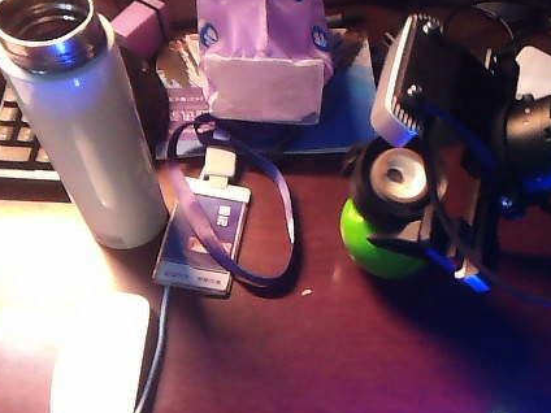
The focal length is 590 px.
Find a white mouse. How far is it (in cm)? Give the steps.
Pixel: (96, 375)
Edge pixels: (57, 359), (139, 373)
Apparent size = sqrt((139 - 57)^2 + (373 - 359)^2) = 83 px
Physical size: about 6.0 cm
Distance from the camera = focal length * physical size / apparent size = 590 * 6.0 / 83 = 42.7 cm
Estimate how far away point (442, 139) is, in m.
0.401
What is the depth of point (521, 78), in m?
0.559
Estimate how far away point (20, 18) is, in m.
0.320
